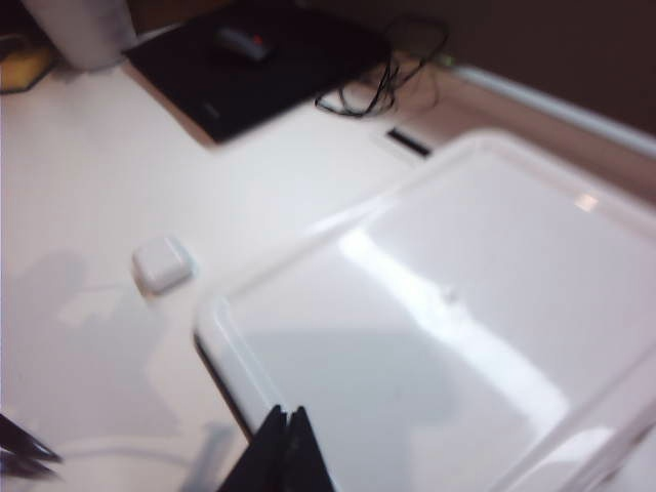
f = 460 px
Which is nearer to the camera, would you say: the point at [313, 277] or the point at [154, 84]? -> point at [313, 277]
The point at [489, 185] from the point at [595, 83], distance, in cm? Leave out the unit. -> 31.5
How far is the point at [394, 231] from me, looking through this camera, in cm? Leave out the unit. -> 19.7
How far does the point at [331, 90] sit from the point at [5, 19], in cm? Leave out the unit. -> 64.2
How do the point at [5, 19] and the point at [489, 185] compare, which is closer to the camera? -> point at [489, 185]
What's the z-distance of the point at [331, 90] from the camera, in cm? Leave out the unit. -> 61.2
